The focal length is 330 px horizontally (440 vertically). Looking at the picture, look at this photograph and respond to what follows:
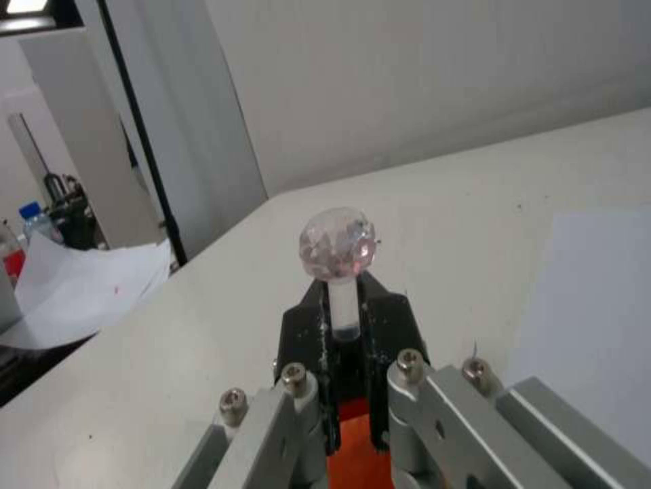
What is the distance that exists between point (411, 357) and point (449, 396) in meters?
0.018

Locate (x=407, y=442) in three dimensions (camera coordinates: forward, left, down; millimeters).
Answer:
(86, -21, 38)

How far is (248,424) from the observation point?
7.3cm

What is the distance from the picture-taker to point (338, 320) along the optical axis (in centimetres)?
11.6

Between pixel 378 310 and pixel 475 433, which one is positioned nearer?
pixel 475 433

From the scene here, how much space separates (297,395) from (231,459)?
0.022m

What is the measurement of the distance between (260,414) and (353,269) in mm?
51

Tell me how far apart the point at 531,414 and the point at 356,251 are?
0.062m

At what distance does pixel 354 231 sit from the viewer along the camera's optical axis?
12.0 centimetres

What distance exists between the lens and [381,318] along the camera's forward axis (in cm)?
10.2

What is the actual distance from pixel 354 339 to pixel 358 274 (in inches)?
0.66

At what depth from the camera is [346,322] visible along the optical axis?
0.115 metres

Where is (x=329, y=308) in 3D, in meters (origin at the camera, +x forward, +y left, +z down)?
(0.116, -0.001, 0.016)

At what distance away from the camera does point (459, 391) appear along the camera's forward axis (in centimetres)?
7.1

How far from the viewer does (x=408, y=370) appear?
3.23 inches

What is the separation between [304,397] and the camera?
0.084 metres

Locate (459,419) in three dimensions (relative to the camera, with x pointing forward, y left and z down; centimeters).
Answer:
(6.5, -2.6, 2.6)

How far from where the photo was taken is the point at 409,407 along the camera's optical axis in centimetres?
8.0

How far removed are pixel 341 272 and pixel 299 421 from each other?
1.65 inches
